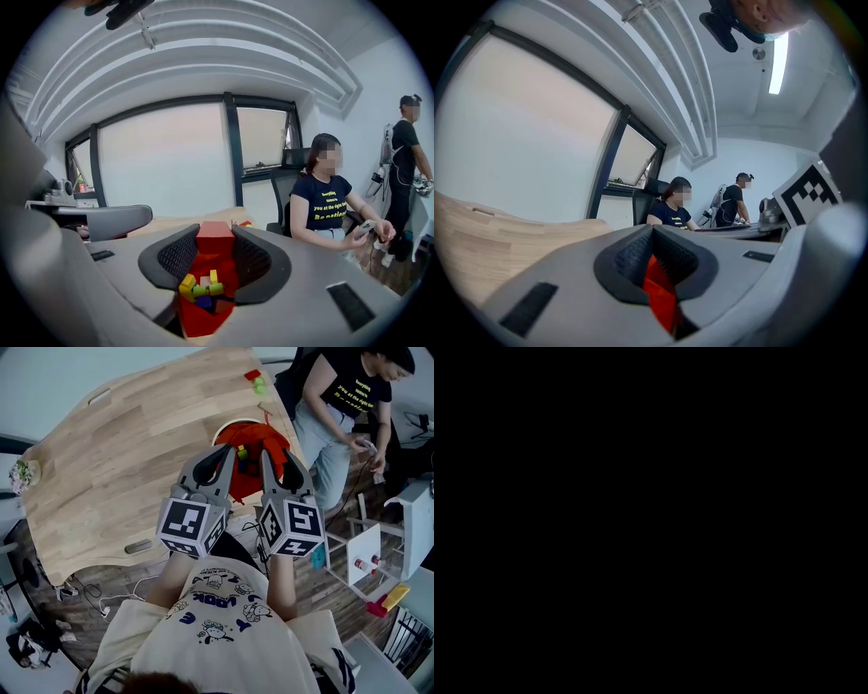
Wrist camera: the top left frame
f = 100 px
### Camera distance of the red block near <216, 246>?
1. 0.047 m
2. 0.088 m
2

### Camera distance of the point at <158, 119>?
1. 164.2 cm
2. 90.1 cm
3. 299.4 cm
2

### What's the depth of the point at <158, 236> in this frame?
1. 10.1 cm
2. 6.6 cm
2

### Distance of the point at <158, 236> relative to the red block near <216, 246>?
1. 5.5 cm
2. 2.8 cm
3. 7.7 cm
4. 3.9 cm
1

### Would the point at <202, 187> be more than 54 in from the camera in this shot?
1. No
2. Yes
1

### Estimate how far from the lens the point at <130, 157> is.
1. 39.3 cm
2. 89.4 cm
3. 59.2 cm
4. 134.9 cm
2

